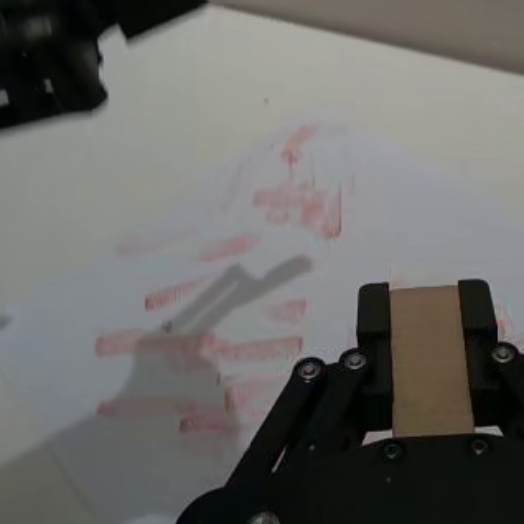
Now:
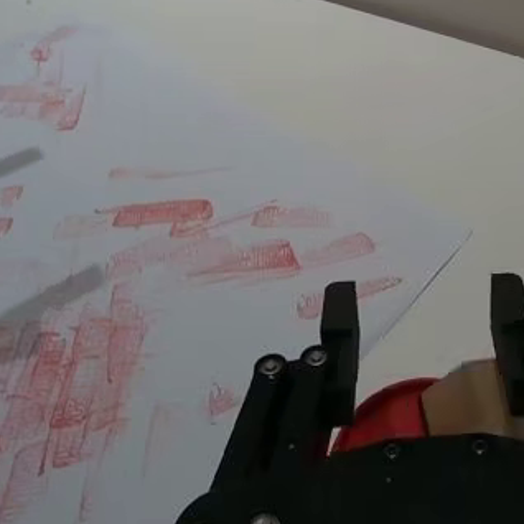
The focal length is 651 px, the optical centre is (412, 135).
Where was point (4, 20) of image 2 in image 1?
[248, 121]
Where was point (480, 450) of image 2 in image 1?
on the gripper
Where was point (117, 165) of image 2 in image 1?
[392, 276]
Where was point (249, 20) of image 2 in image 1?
[486, 110]
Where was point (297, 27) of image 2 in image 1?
out of view
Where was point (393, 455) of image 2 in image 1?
on the gripper
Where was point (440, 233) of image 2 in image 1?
out of view
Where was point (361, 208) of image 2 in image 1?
out of view
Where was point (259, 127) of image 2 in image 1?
out of view
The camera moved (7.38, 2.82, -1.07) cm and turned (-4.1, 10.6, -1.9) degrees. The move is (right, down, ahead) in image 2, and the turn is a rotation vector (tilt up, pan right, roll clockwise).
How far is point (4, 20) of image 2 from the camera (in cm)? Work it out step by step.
Match in image 1: (248, 121)
Lens distortion: too large to triangulate
Depth: about 39.1 cm
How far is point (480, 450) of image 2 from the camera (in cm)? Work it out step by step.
Match in image 1: it moves with the camera, so can't triangulate
Depth: about 11.1 cm
